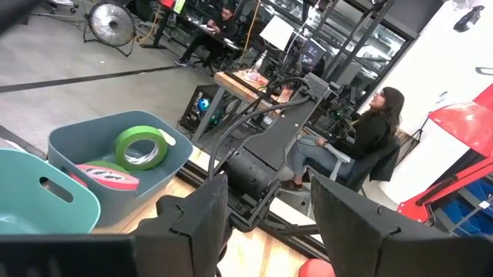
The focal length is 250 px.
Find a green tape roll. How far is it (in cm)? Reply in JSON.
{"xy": [139, 133], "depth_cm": 55.9}
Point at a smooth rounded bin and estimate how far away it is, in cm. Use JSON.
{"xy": [36, 212], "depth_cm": 38.8}
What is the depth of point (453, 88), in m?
3.38
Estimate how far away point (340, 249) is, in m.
0.08
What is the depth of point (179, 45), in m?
4.69
